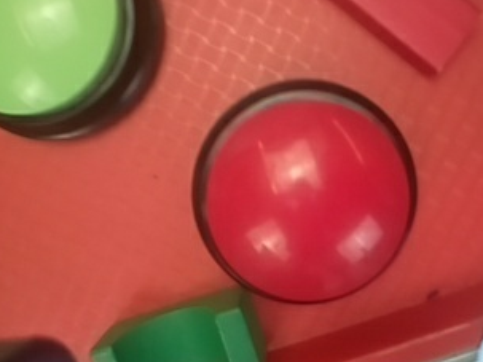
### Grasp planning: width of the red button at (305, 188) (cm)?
Around 7.7 cm

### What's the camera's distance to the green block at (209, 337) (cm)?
Around 20.7 cm

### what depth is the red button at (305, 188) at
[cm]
Around 17.7 cm

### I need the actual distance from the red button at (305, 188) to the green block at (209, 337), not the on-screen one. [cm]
Around 7.6 cm

